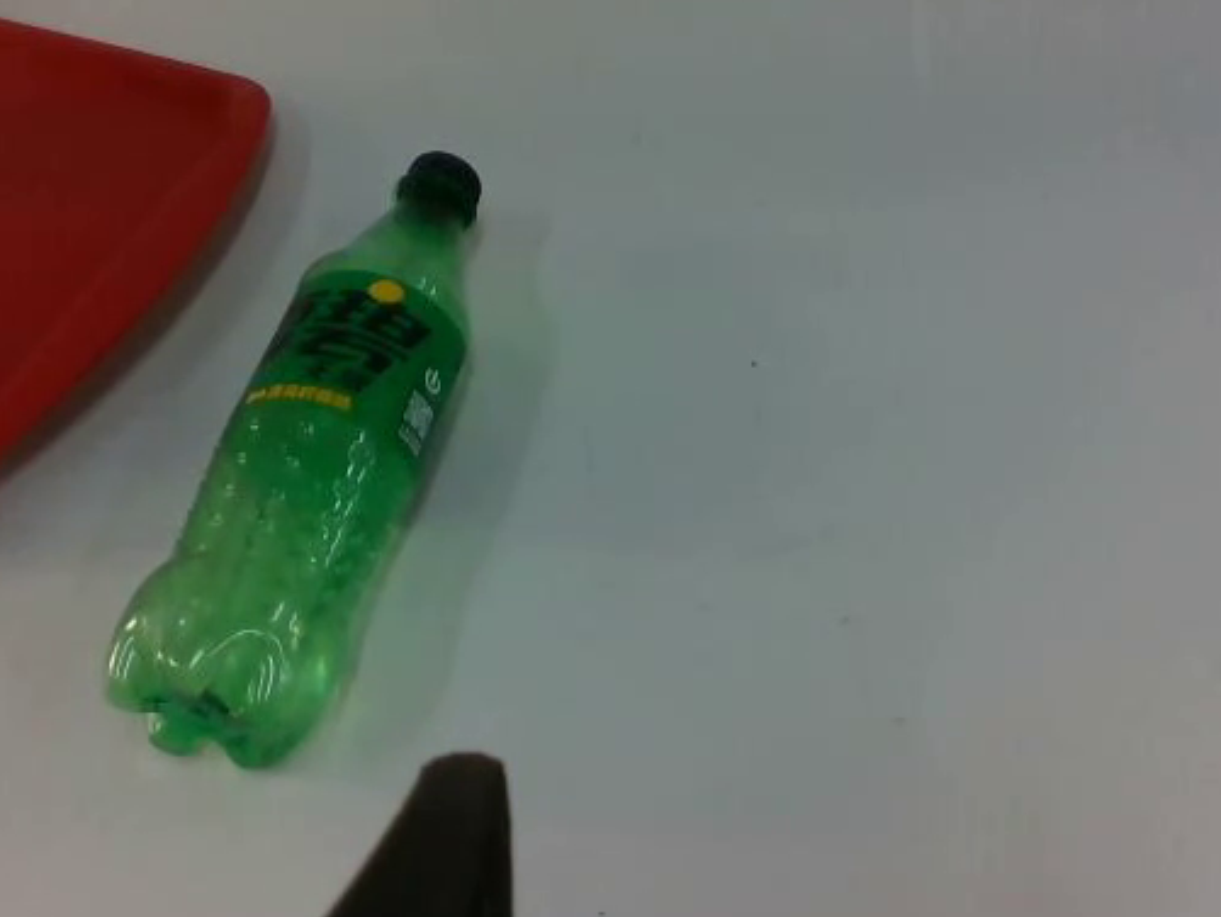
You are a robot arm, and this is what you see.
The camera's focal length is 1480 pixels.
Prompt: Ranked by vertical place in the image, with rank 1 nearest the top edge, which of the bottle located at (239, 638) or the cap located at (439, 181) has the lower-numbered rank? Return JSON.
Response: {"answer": "the cap"}

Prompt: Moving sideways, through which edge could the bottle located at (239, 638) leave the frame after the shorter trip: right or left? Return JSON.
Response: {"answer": "left"}

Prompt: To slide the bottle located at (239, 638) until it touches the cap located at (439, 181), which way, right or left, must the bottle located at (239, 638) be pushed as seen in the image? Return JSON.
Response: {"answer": "right"}

